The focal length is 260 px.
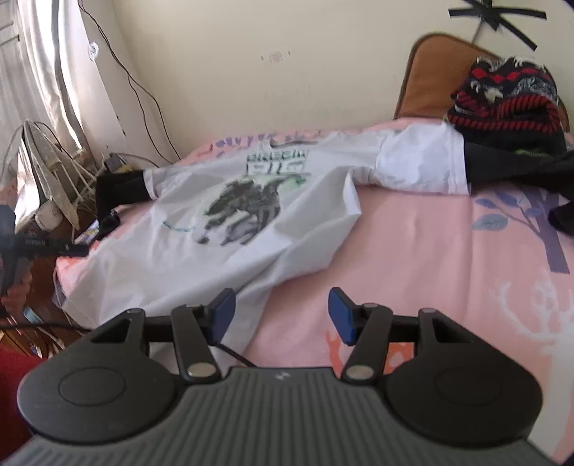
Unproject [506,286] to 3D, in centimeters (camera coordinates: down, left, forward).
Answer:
(3.8, -15.2, 12.9)

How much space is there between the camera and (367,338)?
0.07 meters

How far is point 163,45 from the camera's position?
0.56 meters

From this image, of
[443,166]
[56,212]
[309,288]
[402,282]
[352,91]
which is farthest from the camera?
[56,212]

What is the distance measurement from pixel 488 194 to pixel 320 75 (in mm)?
350

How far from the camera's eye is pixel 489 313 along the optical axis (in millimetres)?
123

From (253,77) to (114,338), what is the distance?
55.9 centimetres

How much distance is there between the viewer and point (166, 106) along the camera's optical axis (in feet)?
2.37

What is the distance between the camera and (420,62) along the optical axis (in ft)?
0.96

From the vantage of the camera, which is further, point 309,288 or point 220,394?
point 309,288

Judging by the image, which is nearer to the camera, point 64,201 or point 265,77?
point 265,77

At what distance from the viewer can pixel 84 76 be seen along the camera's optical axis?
653 millimetres

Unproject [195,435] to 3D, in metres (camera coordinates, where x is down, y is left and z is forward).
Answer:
(0.037, 0.015, 0.036)

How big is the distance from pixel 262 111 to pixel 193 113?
253 mm

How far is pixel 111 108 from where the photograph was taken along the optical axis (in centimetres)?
70.2

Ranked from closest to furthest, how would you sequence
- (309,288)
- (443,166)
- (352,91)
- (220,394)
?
(220,394)
(309,288)
(443,166)
(352,91)

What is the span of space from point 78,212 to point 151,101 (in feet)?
1.46

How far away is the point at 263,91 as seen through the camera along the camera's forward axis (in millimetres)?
510

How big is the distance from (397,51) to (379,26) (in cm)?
5.0

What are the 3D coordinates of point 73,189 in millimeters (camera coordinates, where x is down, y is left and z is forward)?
(-145, 722, 727)

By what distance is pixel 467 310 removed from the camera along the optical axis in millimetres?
132

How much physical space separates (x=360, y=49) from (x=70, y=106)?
3.943 ft

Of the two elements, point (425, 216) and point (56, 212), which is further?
point (56, 212)
